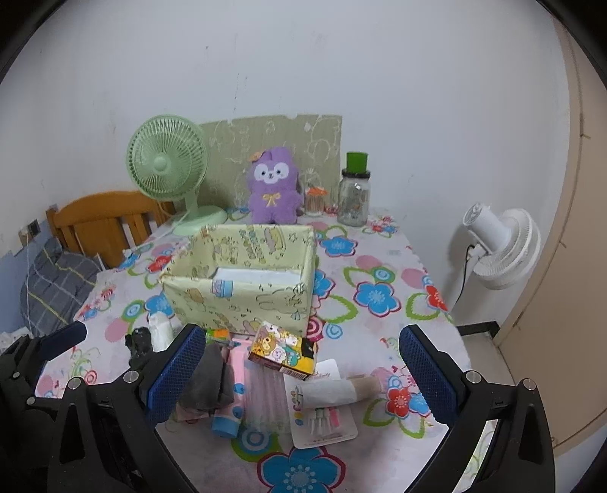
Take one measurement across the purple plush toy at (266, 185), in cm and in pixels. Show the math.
Real size ≈ 12.6 cm
Edges: (248, 185), (296, 185)
Size in the image = 296 - 248 = 48 px
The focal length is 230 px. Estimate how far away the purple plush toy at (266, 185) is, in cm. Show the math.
Distance from the camera = focal length · real size / size in the image = 230 · 12.6 / 48 = 60.4 cm
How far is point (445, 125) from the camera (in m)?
0.526
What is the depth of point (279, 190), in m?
0.568
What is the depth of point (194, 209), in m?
0.599
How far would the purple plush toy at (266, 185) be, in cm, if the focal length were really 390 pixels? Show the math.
Distance from the camera = focal length · real size / size in the image = 390 · 12.6 / 48 = 102.4 cm
